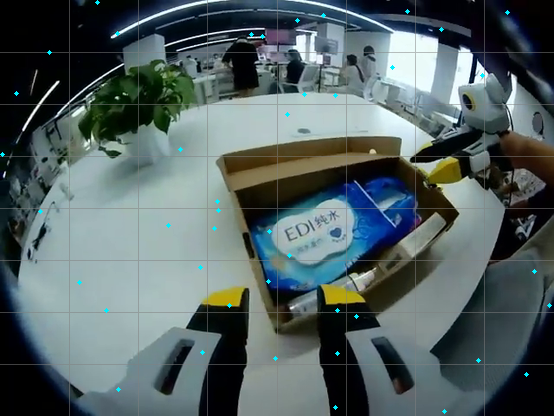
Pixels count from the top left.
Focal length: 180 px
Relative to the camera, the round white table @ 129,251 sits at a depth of 0.232 meters.
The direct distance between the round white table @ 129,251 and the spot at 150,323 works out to 0.142 meters.
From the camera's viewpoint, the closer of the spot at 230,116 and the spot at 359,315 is the spot at 359,315.
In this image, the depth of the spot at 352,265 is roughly 0.199 meters.
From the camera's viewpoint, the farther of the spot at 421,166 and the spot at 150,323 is the spot at 421,166.
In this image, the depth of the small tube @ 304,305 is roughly 0.170 meters.
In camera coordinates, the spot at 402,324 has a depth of 0.164 meters.
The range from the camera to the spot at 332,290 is 0.105 meters.
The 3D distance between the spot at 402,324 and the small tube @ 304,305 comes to 0.143 meters.
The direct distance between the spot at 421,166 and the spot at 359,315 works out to 0.537 meters.
